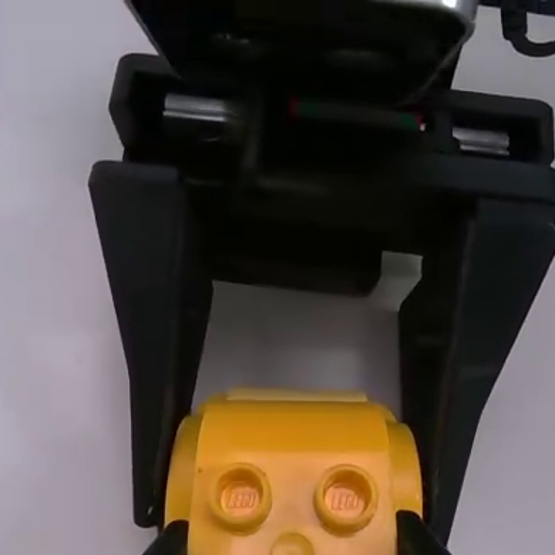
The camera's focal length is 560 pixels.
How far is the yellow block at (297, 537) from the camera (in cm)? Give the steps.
True size ~ 3.2 cm
Opposite edges: (189, 537), (394, 537)
Size in the image = 394 - 189 = 205 px
Depth = focal length * true size / size in the image = 560 * 3.2 / 205 = 8.7 cm
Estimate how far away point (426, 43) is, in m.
0.080
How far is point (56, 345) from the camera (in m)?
0.170
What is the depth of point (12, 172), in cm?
21.1
